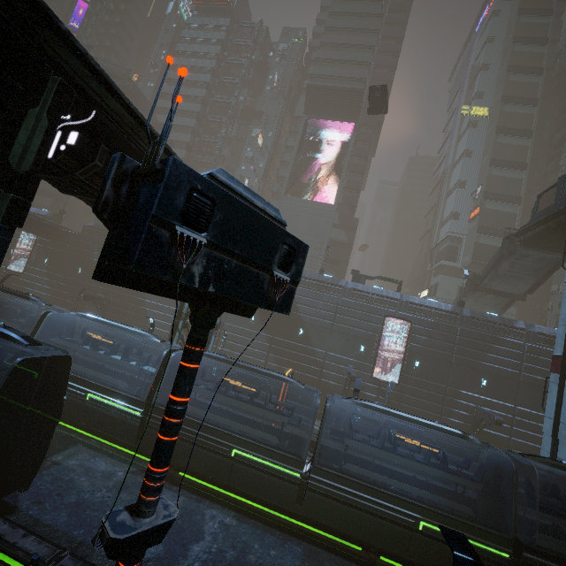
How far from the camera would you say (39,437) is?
9.95 meters

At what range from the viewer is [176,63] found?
52594 mm

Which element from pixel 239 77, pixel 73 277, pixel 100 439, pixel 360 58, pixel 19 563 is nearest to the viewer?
pixel 19 563

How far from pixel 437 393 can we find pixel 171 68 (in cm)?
7161

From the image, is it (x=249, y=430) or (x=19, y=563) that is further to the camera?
(x=249, y=430)

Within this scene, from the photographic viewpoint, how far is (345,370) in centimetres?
2941

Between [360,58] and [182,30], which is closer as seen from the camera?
[360,58]

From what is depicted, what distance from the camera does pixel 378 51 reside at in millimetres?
51531

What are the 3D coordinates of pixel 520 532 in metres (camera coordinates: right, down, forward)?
(10.28, 10.81, 12.25)

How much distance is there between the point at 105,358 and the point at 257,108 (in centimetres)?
5121

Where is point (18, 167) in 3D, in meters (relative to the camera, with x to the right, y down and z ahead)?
(-5.96, -2.60, 6.36)

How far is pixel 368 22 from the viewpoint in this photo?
4556cm

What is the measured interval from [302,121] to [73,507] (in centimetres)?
5274

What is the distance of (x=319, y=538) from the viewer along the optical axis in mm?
12664

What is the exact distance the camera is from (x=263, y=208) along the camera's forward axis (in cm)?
418

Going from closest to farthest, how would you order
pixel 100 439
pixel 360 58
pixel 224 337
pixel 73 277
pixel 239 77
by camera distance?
pixel 100 439
pixel 224 337
pixel 73 277
pixel 360 58
pixel 239 77

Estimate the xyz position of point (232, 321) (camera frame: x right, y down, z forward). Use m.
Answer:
(-5.85, 4.42, 32.53)

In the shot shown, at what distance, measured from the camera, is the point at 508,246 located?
27.4 metres

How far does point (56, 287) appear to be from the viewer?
1458 inches

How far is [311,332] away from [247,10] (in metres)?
66.5

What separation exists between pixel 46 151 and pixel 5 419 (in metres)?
8.11

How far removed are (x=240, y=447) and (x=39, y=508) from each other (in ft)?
24.9

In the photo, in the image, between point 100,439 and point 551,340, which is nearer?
point 100,439
